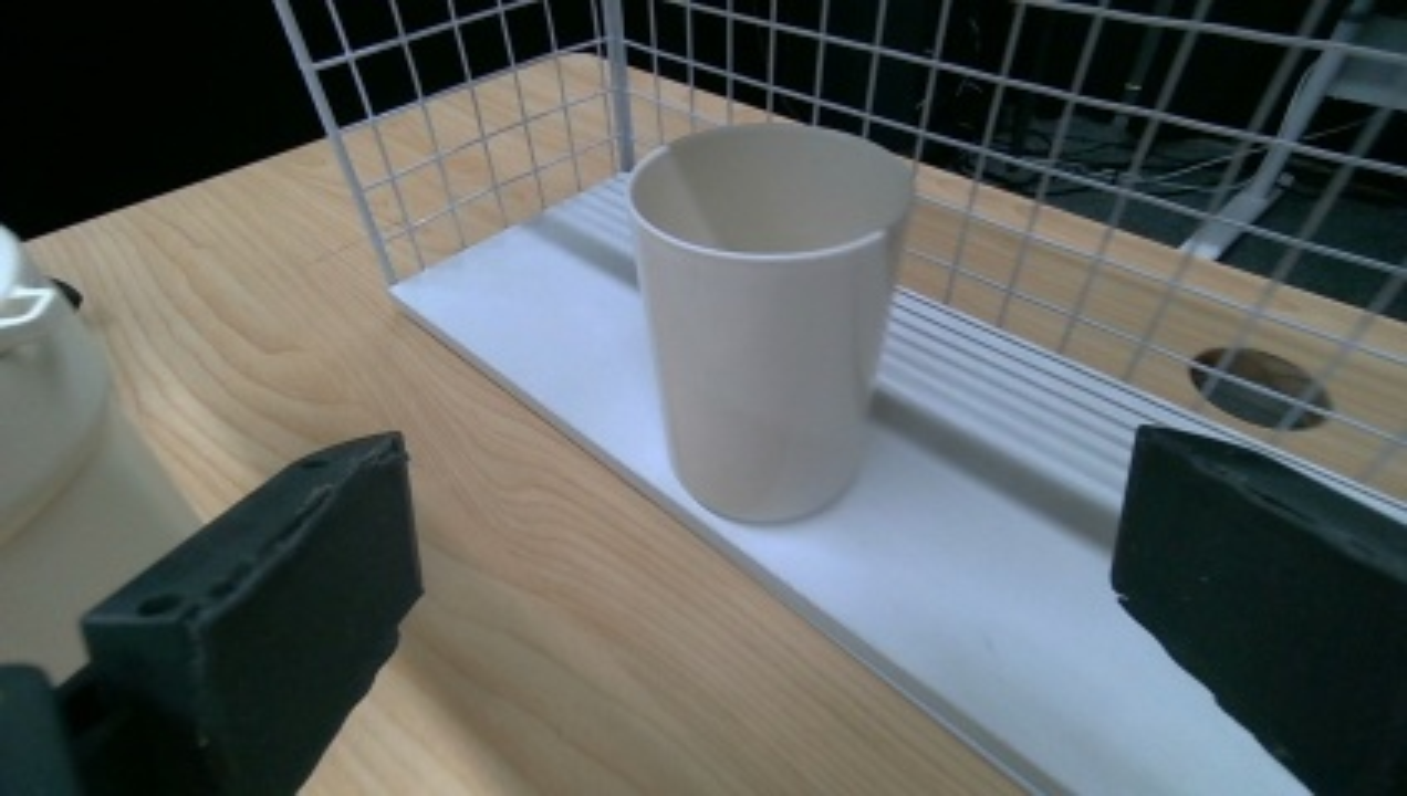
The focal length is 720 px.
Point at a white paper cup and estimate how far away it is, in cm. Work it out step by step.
Pixel: (768, 203)
Edges: (771, 127), (771, 519)
Apparent size = 519 - 127 = 392 px
Physical size: about 11.6 cm
Distance from the camera = focal length * physical size / apparent size = 720 * 11.6 / 392 = 21.3 cm
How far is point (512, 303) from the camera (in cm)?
32.5
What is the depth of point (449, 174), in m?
0.455
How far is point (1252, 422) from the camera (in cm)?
27.7
